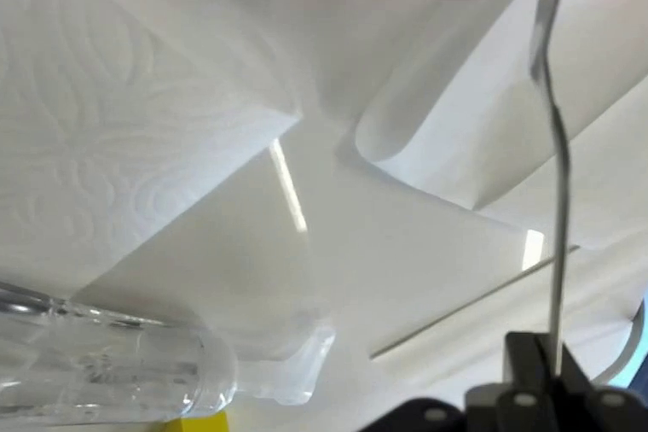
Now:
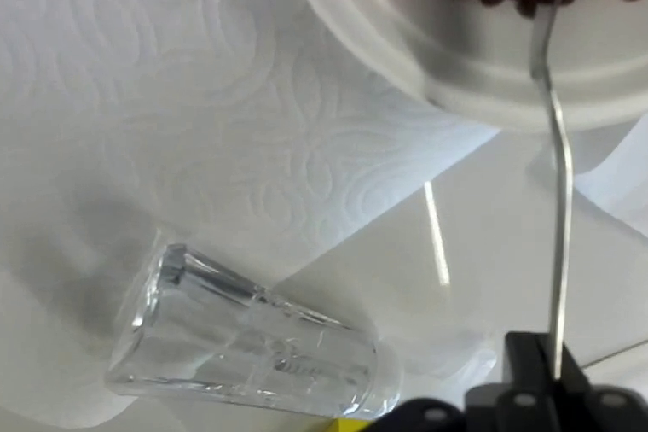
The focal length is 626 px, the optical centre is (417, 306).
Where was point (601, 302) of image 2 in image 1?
[431, 269]
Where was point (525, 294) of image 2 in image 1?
[361, 269]
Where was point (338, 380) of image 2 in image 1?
[165, 382]
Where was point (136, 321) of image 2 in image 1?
out of view
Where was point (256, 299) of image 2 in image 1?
[53, 312]
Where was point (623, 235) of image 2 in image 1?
[442, 206]
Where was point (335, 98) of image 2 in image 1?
[94, 103]
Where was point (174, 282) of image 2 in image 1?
out of view
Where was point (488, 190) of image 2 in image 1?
[298, 176]
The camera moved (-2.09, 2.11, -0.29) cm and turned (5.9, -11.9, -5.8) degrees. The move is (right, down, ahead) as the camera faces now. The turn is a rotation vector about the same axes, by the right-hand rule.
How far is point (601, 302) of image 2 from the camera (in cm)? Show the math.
Match in image 1: (431, 269)
Lens distortion: small
Without the rotation = (431, 269) rotated by (-5.9, 11.9, 5.8) degrees = (564, 342)
Disparity in y = 342 − 302 = 40 px
Pixels from centre = 342 − 306 = 36 px
Depth = (focal length × move down − pixels from centre × move ahead) / disparity = (626 × 2.11 − 36 × (-0.29)) / 40 = (1320.86 − (-10.44)) / 40 = 1331.3 / 40 = 33.3 cm
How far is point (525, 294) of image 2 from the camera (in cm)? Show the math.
Match in image 1: (361, 269)
Lens distortion: small
Without the rotation = (361, 269) rotated by (-5.9, 11.9, 5.8) degrees = (492, 335)
Disparity in y = 335 − 294 = 41 px
Pixels from centre = 335 − 306 = 29 px
Depth = (focal length × move down − pixels from centre × move ahead) / disparity = (626 × 2.11 − 29 × (-0.29)) / 41 = (1320.86 − (-8.41)) / 41 = 1329.27 / 41 = 32.4 cm
